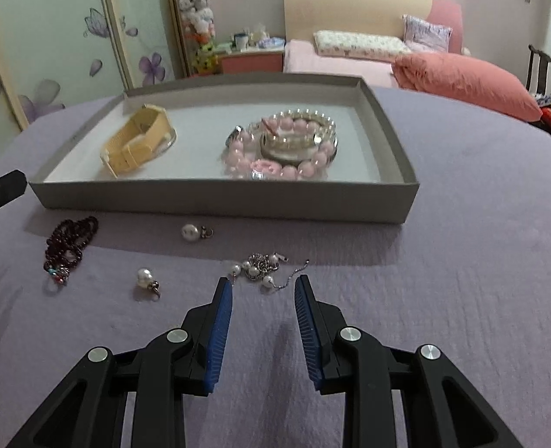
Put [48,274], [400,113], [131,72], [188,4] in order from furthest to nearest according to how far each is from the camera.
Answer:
[188,4], [131,72], [400,113], [48,274]

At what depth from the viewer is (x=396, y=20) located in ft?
4.762

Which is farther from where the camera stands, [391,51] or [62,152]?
[391,51]

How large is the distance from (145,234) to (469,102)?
121.2cm

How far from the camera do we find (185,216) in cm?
18.1

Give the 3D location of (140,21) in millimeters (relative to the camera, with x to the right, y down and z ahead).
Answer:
(-859, -1300, 1197)

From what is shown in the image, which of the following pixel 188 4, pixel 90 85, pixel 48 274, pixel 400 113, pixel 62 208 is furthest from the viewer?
pixel 188 4

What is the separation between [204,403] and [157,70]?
2029 mm

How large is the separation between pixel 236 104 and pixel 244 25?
6.533 feet

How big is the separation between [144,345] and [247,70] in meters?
1.956

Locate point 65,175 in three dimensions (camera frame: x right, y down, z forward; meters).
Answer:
(-0.224, -0.051, 0.219)

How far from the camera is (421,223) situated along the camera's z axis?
0.168m

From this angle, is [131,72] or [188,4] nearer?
[131,72]

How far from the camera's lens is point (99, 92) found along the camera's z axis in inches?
41.69

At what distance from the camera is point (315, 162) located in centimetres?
19.0

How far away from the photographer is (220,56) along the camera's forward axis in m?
1.625

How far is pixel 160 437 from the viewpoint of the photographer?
3.9 cm

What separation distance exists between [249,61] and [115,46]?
92.9 cm

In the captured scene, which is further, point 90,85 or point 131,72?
point 131,72

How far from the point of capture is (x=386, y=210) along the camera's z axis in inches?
6.25

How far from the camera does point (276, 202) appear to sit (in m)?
0.162

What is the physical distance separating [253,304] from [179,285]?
1.75 inches

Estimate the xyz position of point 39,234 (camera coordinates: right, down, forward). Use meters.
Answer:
(-0.217, 0.011, 0.176)
